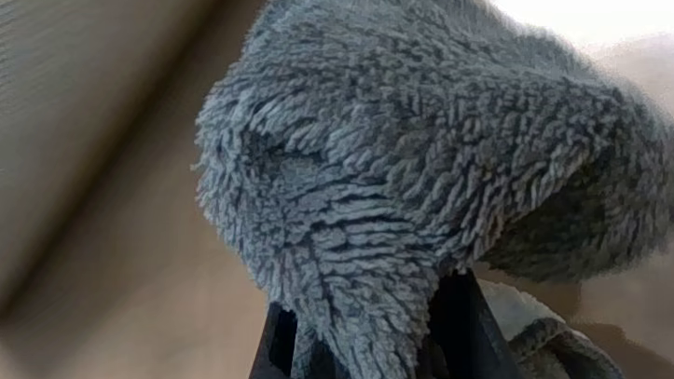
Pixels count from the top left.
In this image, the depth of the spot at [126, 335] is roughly 38 centimetres.
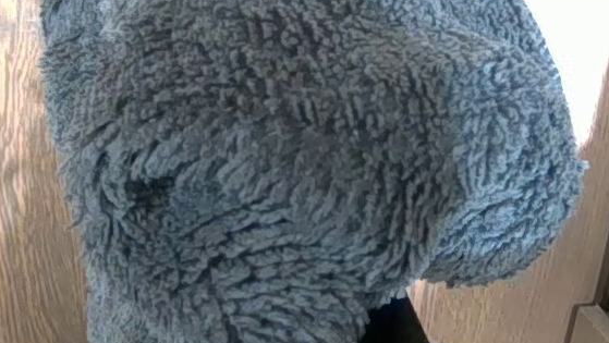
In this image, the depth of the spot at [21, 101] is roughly 43 centimetres.
